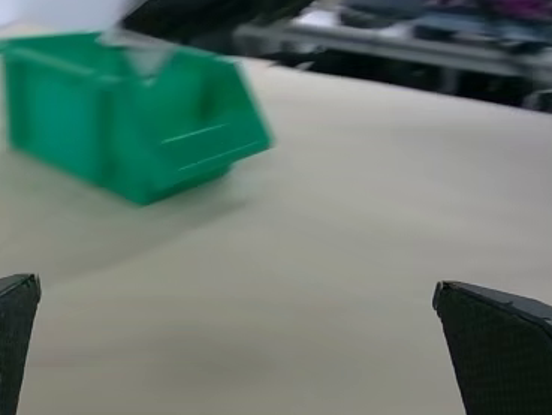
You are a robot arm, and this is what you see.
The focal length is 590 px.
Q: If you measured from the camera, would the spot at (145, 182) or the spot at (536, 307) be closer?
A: The spot at (536, 307).
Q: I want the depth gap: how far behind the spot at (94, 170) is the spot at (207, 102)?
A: 2.7 in.
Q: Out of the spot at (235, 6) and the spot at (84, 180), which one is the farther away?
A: The spot at (84, 180).
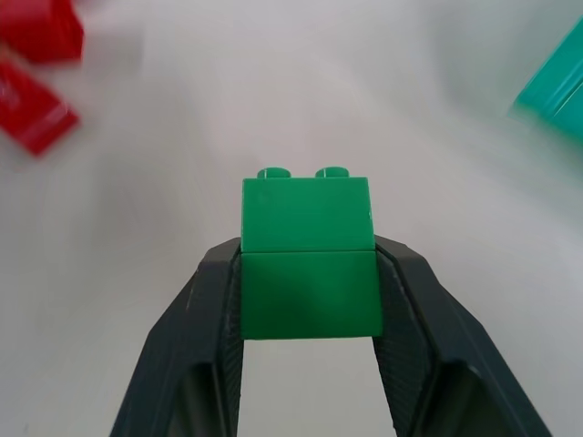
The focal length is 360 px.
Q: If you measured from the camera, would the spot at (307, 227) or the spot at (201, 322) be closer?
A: The spot at (201, 322).
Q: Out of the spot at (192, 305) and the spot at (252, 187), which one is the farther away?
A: The spot at (252, 187).
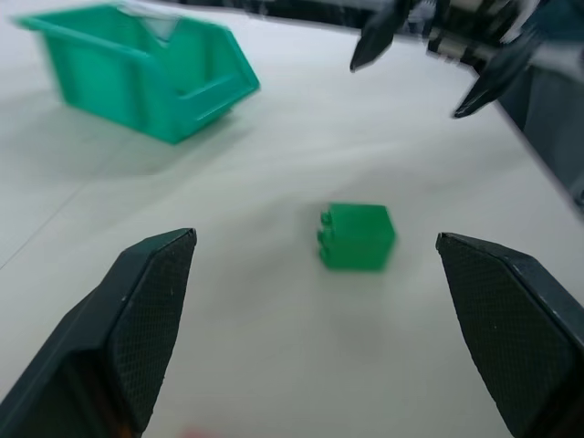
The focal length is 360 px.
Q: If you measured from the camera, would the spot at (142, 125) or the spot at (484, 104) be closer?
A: The spot at (484, 104).
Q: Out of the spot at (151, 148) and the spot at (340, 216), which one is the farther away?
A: The spot at (151, 148).
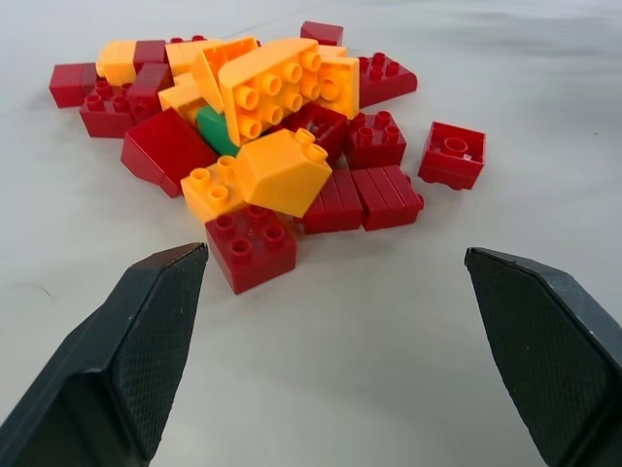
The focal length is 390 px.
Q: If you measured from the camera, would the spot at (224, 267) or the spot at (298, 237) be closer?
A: The spot at (224, 267).
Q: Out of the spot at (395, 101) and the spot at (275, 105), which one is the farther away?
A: The spot at (395, 101).
